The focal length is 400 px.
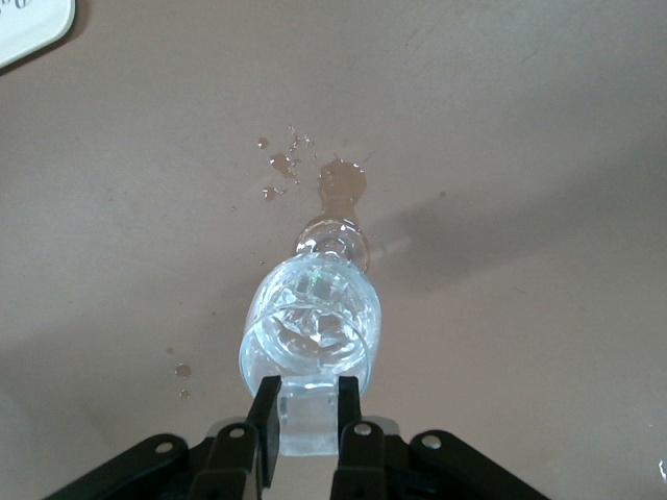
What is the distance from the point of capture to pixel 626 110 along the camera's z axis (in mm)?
334

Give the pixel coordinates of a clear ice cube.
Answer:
(310,429)

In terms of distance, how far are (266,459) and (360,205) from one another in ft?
0.883

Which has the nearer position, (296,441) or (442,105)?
(296,441)

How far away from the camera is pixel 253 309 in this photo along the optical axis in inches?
8.19

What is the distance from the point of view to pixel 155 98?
1.161 feet

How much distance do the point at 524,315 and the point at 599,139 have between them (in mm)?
169

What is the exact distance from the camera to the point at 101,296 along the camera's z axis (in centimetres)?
40.7

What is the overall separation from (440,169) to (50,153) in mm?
359

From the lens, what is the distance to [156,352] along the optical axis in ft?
1.380

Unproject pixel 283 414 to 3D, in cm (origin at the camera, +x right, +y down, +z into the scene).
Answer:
(-1.9, 6.0, 14.9)

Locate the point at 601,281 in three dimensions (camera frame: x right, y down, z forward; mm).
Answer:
(248, 28, 373)

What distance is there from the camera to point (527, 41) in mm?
325

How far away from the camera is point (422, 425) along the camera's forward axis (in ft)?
1.399

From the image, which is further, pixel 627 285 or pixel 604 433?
pixel 604 433

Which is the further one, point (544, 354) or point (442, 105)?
point (544, 354)

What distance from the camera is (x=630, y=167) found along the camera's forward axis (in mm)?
345

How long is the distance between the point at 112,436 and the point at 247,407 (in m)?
0.166
